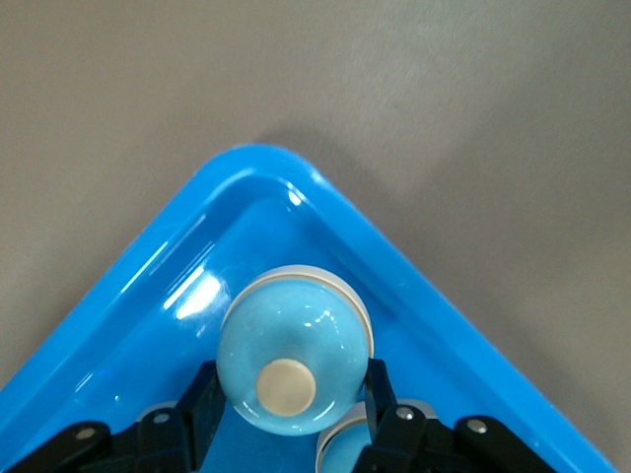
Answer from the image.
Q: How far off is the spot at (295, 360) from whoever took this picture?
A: about 0.125 m
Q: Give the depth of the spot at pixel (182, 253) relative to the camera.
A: about 0.186 m
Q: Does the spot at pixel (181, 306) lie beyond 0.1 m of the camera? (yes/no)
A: yes
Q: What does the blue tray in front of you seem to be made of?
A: Glossy plastic
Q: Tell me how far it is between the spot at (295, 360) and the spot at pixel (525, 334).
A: about 0.144 m
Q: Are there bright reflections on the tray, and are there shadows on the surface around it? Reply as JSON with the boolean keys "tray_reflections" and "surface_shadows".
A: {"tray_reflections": true, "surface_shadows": true}
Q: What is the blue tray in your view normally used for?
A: Holding or carrying items
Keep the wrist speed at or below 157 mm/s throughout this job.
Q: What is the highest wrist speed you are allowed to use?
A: 157 mm/s
